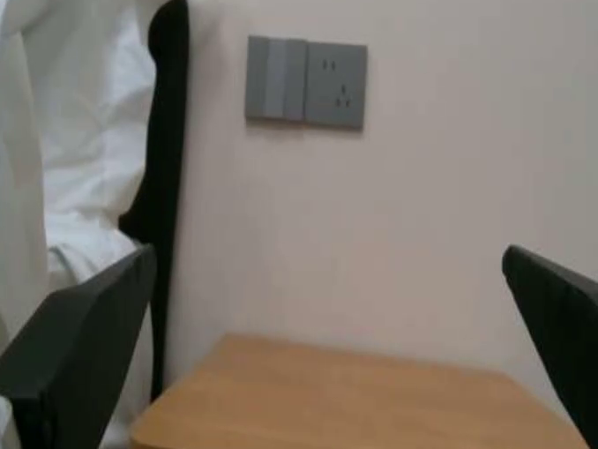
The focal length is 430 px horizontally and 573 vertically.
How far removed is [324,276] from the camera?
620 millimetres

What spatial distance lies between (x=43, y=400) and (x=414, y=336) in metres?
0.58

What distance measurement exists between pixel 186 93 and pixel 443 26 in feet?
1.21

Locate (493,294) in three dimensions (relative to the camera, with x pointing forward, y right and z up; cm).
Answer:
(60.4, 27.2, -7.4)

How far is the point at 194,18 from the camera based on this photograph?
2.084 ft

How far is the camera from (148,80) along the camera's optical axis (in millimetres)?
511

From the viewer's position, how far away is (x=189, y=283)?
0.63 m

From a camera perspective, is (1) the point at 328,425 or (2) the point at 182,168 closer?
(1) the point at 328,425

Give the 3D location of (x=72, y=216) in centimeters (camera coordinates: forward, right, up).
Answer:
(41.3, -22.0, 0.6)

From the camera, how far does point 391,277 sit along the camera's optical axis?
614 mm

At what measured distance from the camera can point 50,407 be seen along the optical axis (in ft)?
0.24

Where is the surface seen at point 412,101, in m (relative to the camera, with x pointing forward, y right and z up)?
(0.617, 0.160, 0.130)

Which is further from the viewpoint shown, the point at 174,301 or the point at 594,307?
the point at 174,301

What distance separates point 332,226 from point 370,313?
0.11 meters

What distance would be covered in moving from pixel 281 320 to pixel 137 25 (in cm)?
34.8

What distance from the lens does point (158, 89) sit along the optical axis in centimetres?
58.2

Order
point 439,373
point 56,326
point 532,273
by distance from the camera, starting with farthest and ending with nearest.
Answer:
point 439,373 > point 532,273 > point 56,326

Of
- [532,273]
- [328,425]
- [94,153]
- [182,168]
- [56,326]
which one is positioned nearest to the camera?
[56,326]

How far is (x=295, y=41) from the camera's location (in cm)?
62.3

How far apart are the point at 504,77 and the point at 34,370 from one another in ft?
2.14

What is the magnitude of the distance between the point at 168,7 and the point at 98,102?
17.3 centimetres

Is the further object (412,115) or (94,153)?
(412,115)

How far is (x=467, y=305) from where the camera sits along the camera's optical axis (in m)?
0.61
